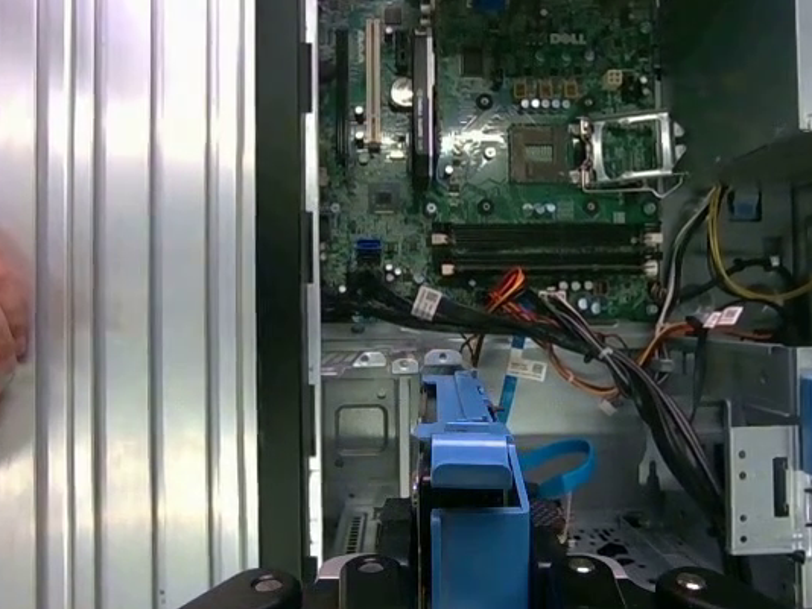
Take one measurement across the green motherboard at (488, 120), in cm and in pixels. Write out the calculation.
Real size ≈ 20.5 cm
Edge pixels: (479, 294), (495, 8)
Size in the image = √((495 − 479)² + (294 − 8)²) = 286 px
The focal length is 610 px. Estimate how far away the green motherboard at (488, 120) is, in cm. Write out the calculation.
Depth = focal length × real size ÷ size in the image = 610 × 20.5 ÷ 286 = 43.7 cm
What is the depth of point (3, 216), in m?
0.42
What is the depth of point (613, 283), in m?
0.43
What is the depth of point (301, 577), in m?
0.26
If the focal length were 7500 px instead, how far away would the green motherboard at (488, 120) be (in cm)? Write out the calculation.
Depth = focal length × real size ÷ size in the image = 7500 × 20.5 ÷ 286 = 537.6 cm
